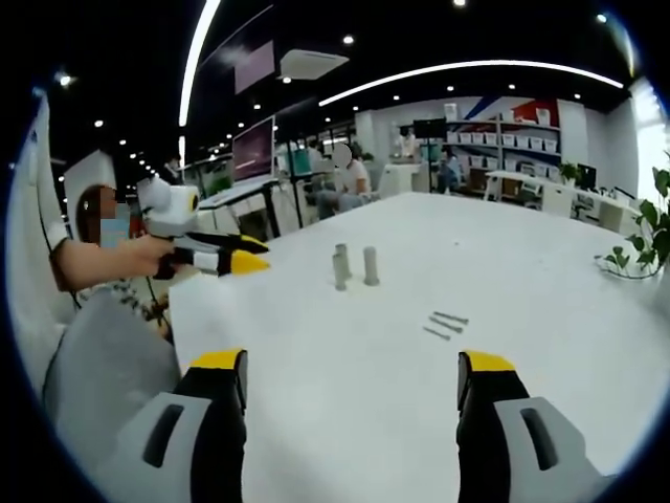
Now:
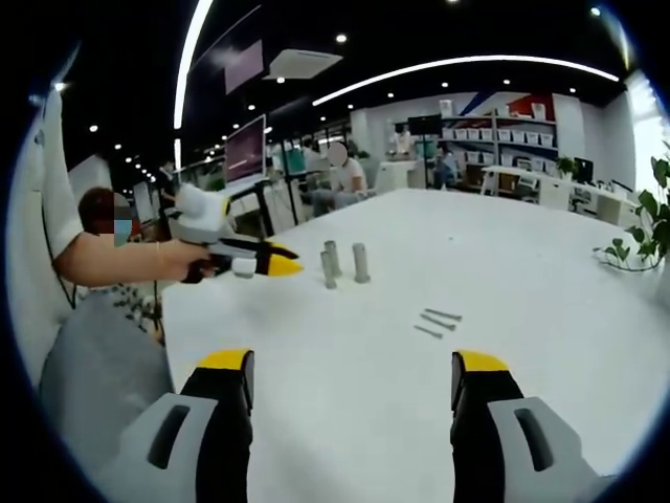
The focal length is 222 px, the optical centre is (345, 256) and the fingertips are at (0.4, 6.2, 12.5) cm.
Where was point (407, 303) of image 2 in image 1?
[415, 306]
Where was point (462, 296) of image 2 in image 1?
[467, 298]
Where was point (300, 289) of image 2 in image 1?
[311, 291]
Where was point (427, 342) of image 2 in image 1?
[435, 343]
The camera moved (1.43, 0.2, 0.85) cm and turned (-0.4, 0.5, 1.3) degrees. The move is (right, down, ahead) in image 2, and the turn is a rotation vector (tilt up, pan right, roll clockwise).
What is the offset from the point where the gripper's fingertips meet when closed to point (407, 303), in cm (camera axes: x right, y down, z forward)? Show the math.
In image 1: (415, 306)
Lens distortion: small
With the camera's turn undone = (415, 306) rotated by (0.4, -0.5, -1.3) degrees = (414, 303)
Disparity in x = 414 − 407 = 7 px, too small to triangulate
Estimated depth ≈ 30.2 cm
Right of the camera ≈ 8.8 cm
Down from the camera ≈ 6.7 cm
From the fingertips = (right, down, depth) − fingertips = (8.8, 6.7, 30.2) − (0.4, 6.2, 12.5) = (8.4, 0.5, 17.7) cm
Between the fingers? no
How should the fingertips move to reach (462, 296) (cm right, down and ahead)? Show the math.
In image 1: (467, 298)
Lens distortion: too large to triangulate
Estimated depth ≈ 29.3 cm
Right of the camera ≈ 17.2 cm
Down from the camera ≈ 5.9 cm
From the fingertips = (right, down, depth) − fingertips = (17.2, 5.9, 29.3) − (0.4, 6.2, 12.5) = (16.8, -0.3, 16.8) cm
Between the fingers? no
